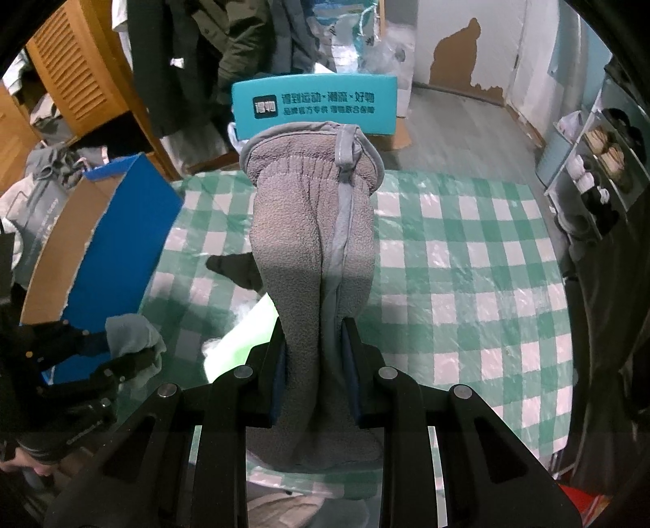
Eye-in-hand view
### Identify the one closer to the camera: the spot at pixel (291, 111) or the spot at pixel (431, 244).
the spot at pixel (431, 244)

### I need to know: is the spot at pixel (510, 226) nearer the camera than the spot at pixel (347, 146) is?
no

### What's the z-distance of the spot at pixel (410, 118) from the camera in cm?
101.0 centimetres

### What's the distance from my viewpoint to the spot at pixel (333, 245) in cm?
11.8 centimetres

### Any idea how far the spot at pixel (420, 106) is from the spot at pixel (410, 118) in cm?
17.9 centimetres

